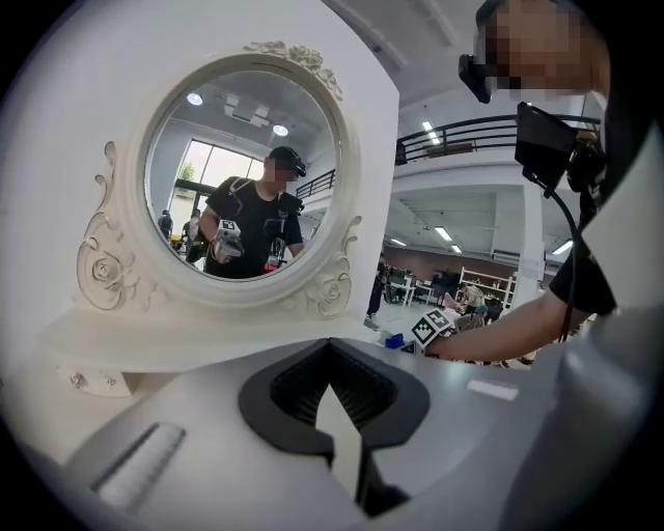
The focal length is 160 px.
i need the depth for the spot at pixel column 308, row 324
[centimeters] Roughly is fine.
Around 41 cm

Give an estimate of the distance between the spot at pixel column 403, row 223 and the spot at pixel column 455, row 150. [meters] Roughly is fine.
Around 2.20 m

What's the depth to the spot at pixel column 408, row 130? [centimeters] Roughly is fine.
Around 310 cm

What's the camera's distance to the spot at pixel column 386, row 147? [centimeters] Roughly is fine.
Around 53 cm

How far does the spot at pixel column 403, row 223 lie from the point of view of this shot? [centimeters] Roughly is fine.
Around 385 cm

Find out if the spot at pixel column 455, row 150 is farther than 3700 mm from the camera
No

